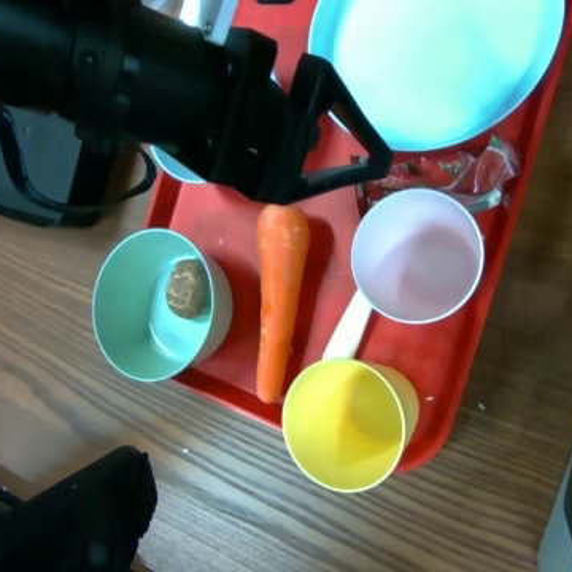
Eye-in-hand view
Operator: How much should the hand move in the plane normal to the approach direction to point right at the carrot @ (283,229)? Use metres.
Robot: left 0.05, down 0.05
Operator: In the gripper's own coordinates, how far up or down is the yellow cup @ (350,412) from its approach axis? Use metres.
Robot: down 0.16
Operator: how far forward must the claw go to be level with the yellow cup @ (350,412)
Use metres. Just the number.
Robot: 0.22
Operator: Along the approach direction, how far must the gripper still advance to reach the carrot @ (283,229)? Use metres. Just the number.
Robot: 0.28
